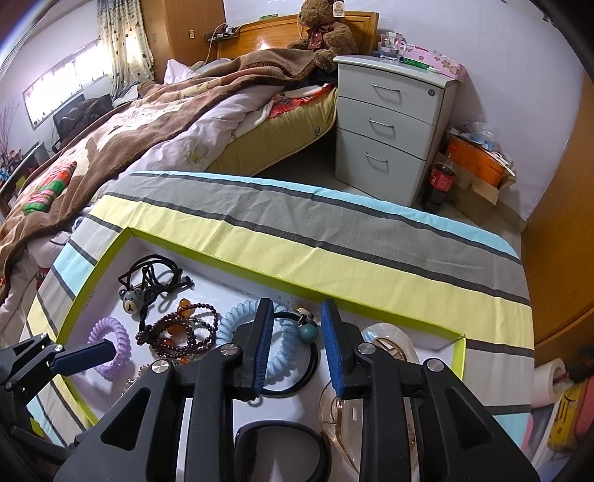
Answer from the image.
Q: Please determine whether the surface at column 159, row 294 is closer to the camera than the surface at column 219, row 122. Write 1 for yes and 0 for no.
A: 1
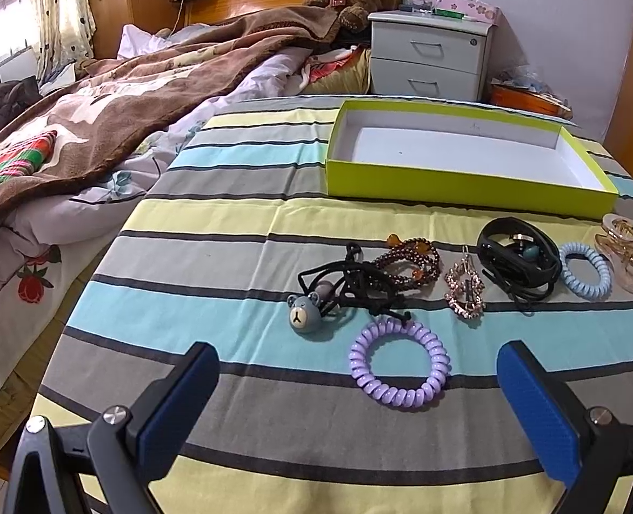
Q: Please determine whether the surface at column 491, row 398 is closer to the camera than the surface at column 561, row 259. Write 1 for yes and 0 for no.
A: 1
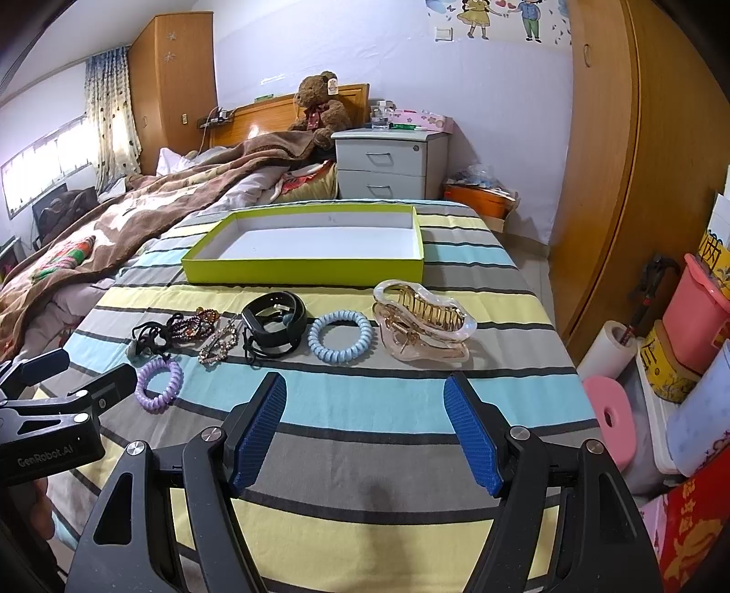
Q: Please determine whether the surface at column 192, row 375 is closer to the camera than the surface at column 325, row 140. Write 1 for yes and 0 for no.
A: 1
